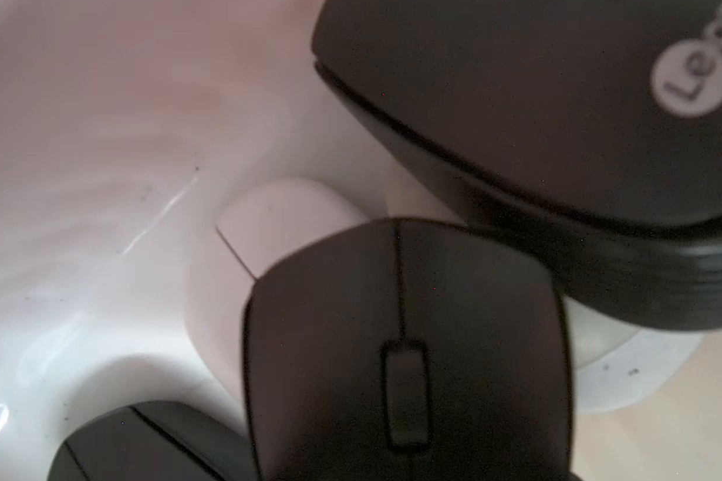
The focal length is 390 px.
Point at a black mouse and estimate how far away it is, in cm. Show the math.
Pixel: (407, 353)
Opposite edges: (251, 434), (571, 416)
Span in pixels = sqrt((571 - 251)^2 + (434 - 416)^2) = 321 px
Physical span ≈ 5.7 cm
Depth = focal length * physical span / span in pixels = 390 * 5.7 / 321 = 6.9 cm
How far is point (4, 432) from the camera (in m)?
0.13
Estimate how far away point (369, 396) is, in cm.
6.7
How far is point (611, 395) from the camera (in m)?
0.10
